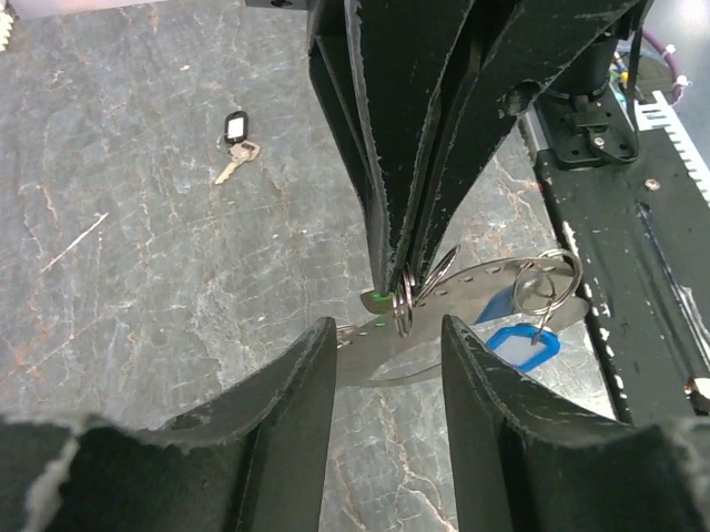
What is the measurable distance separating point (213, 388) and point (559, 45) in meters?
0.30

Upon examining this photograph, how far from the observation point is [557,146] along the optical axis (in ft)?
1.28

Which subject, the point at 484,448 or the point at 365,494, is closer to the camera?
the point at 484,448

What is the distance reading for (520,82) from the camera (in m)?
0.10

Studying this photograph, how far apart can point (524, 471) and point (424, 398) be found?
259 millimetres

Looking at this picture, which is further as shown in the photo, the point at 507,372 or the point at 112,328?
the point at 112,328

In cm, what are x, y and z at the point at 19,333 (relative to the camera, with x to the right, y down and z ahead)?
(-25.1, 5.0, 37.8)

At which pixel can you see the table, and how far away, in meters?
(82,277), 0.398 meters

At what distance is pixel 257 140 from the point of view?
1.496 ft

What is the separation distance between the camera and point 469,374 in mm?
97

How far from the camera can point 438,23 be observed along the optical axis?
0.08 m

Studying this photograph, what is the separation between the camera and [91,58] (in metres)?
0.57

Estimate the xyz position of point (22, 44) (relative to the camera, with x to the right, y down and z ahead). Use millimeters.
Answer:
(-394, -264, 602)

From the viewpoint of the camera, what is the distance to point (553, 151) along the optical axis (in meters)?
0.40

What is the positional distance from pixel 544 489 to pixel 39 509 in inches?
1.74

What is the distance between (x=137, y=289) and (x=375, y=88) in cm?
34.3

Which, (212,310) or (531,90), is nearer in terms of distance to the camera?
(531,90)

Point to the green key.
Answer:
[373,297]

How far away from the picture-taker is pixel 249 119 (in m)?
0.47
